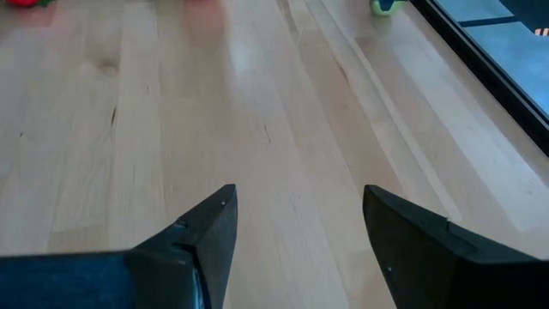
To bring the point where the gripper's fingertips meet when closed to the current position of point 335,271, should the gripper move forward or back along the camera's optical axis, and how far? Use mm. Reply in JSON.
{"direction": "forward", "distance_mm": 129}

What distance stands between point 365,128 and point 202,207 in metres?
0.280

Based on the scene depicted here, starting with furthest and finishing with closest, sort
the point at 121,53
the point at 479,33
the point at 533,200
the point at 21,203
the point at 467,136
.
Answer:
the point at 479,33
the point at 121,53
the point at 467,136
the point at 533,200
the point at 21,203

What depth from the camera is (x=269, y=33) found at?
413 mm

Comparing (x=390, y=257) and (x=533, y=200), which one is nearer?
(x=390, y=257)

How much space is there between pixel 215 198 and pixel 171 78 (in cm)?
29.9

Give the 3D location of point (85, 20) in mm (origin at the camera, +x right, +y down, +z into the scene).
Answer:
(-272, -194, 398)

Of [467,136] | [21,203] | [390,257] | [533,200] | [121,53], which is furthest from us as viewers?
[121,53]

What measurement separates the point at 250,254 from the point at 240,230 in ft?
0.075

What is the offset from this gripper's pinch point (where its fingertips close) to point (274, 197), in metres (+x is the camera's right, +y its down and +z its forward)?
(-0.010, 0.023, 0.161)

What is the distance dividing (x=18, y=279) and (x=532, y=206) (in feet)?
1.291

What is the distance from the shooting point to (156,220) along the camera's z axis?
250 millimetres

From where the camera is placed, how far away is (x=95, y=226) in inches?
9.59

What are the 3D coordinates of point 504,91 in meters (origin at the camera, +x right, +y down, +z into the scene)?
(0.302, -0.082, 0.360)

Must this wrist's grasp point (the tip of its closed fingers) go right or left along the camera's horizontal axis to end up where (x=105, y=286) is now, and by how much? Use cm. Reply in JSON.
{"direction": "left", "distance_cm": 3.3}

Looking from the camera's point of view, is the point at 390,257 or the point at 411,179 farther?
the point at 411,179

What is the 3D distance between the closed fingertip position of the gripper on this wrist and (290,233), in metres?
0.153

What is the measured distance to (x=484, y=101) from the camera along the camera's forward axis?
36.6 centimetres

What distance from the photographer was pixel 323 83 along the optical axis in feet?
1.189

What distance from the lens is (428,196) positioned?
0.284 metres

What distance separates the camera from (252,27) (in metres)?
0.418

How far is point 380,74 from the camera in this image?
38.1 cm

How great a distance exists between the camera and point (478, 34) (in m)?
2.051

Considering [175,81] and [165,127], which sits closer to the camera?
[165,127]

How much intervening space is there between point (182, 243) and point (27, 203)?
0.905 feet

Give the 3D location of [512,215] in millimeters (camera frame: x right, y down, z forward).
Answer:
(242, 61, 279)

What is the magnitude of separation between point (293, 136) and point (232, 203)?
227 millimetres
